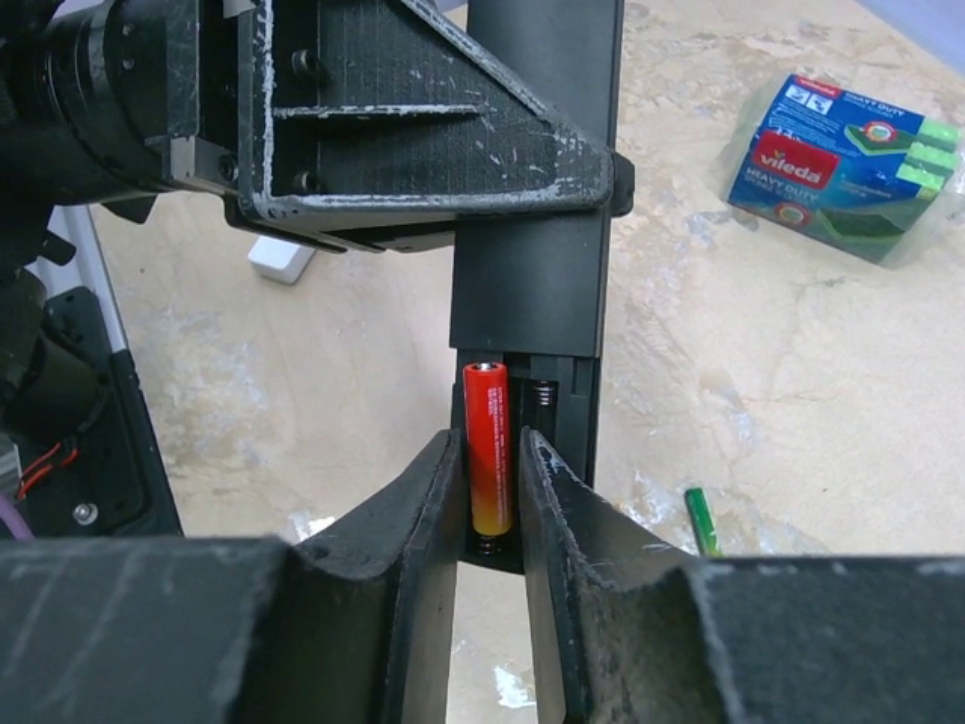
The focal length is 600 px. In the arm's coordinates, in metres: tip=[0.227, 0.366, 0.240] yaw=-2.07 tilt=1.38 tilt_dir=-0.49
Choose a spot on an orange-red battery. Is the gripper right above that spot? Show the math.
Orange-red battery: at (484, 377)
Spot straight below the gripper: (488, 442)
Offset right in the picture ~ 0.001 m
Offset up in the picture ~ 0.007 m
Picture right, in the arm's axes = (cos(yaw), sin(yaw)) = (cos(-2.07), sin(-2.07)) = (-0.479, -0.878)
Picture up, in the arm's axes = (-sin(yaw), cos(yaw)) = (0.878, -0.479)
Move = offset right * picture right + offset up * picture up = 0.001 * (-0.479, -0.878) + 0.007 * (0.878, -0.479) = (0.006, -0.004) m
Target = tip + move = (0.227, 0.366) + (0.006, -0.004) = (0.233, 0.362) m
Distance to move = sqrt(0.006**2 + (-0.004)**2) = 0.007 m
Lined up (within 0.02 m)? 0.007 < 0.02, so yes
